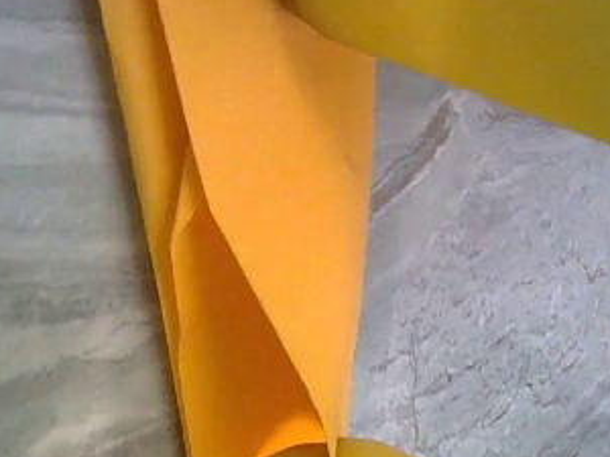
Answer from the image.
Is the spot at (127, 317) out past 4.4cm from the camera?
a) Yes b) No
a

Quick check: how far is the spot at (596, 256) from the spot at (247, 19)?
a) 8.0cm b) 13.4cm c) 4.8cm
b

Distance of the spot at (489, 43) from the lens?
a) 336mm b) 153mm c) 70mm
c

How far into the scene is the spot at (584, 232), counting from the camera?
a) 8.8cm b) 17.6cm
b

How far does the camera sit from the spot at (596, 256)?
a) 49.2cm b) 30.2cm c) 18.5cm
c

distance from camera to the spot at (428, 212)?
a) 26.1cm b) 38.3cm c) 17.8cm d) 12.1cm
d

